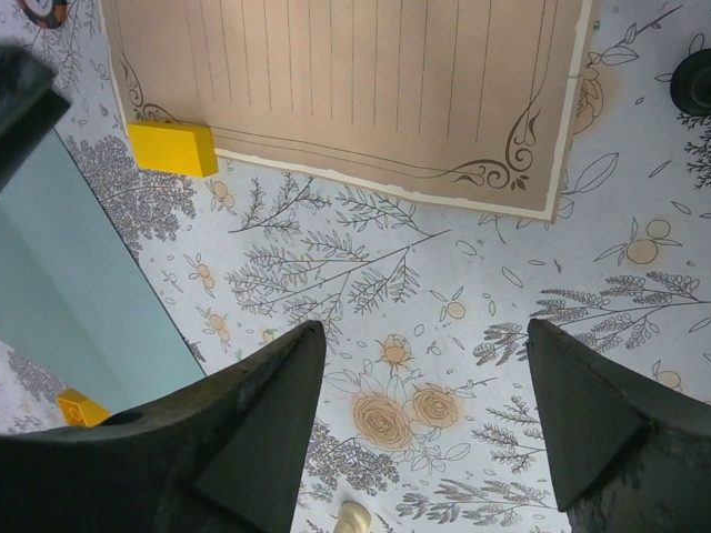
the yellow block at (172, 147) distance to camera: 25.5 cm
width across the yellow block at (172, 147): 2.6 cm
